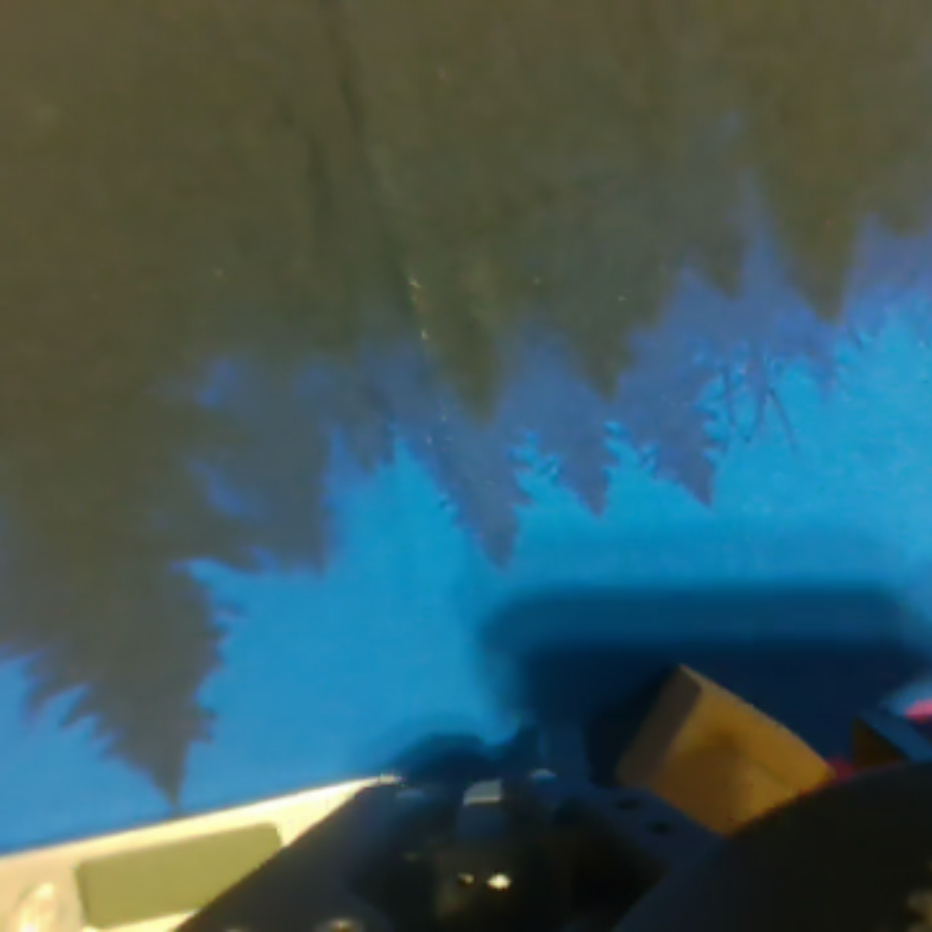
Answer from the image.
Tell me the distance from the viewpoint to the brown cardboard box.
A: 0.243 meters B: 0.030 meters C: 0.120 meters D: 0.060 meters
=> A: 0.243 meters
